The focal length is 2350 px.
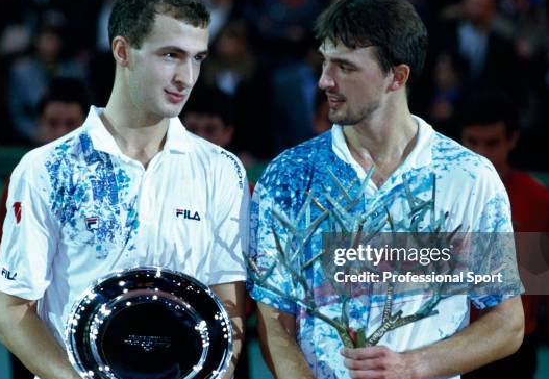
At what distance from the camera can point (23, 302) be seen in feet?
24.7

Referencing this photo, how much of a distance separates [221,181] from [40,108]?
552cm

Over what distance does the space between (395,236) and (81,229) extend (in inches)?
39.6

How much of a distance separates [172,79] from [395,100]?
0.78 meters

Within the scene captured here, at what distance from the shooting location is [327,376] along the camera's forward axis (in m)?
7.54

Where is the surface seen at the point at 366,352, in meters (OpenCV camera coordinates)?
(0.28, 0.49, 7.06)

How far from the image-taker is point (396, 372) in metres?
7.13

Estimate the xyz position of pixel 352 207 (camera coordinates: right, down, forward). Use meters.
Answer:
(0.25, 0.06, 7.57)

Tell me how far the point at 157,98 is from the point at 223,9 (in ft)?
40.3

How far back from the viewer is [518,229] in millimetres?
11364

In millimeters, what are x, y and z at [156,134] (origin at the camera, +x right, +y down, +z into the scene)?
(-394, -183, 7846)

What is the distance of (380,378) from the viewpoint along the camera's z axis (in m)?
7.06

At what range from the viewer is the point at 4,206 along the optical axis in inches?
443

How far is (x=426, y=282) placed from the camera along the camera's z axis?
7.51 metres

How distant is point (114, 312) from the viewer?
287 inches

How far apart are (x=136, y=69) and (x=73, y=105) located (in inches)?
207

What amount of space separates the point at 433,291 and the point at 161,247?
931mm

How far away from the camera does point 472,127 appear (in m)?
11.7
